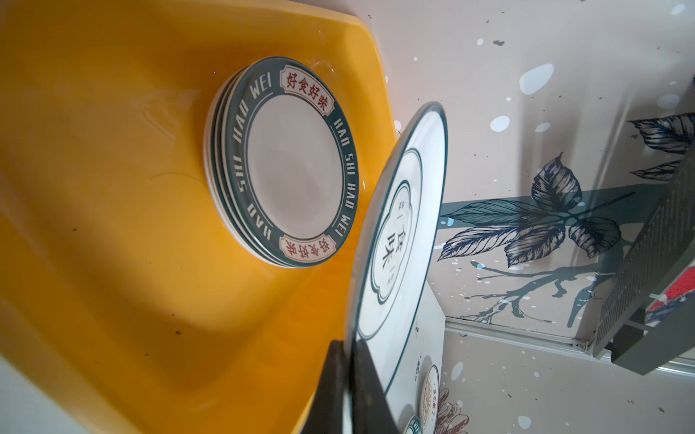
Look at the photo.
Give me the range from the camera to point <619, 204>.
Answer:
37.9 cm.
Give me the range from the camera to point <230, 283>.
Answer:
20.4 cm.
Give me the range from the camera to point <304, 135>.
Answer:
26.0 cm.
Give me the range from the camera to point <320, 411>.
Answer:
6.3 cm.
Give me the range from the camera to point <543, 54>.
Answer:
26.3 cm.
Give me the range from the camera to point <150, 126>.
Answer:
15.9 cm.
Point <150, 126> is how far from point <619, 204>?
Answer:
59.6 cm.
